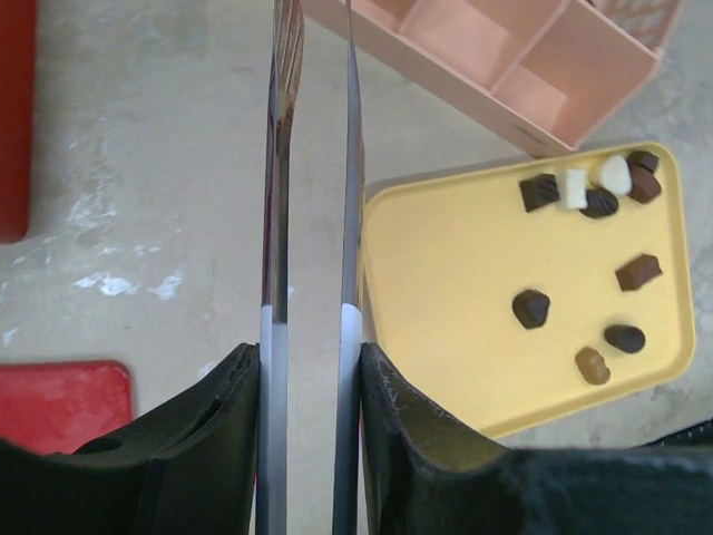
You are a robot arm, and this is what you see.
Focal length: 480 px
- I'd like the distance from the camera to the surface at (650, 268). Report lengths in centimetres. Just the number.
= 43.4
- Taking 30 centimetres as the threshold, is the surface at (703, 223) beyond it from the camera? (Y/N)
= Y
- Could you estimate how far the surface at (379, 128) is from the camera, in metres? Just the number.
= 0.371
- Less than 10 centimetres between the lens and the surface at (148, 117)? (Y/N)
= N
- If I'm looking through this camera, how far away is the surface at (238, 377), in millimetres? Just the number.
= 108
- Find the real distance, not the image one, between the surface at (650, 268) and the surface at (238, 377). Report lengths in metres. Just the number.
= 0.436
